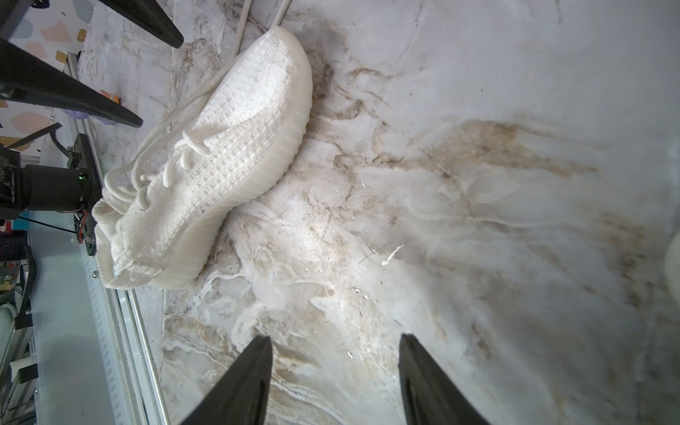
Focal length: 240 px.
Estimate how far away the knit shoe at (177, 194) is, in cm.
17.3
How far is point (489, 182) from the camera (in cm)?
11.8
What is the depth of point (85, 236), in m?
0.369
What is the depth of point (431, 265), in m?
0.130
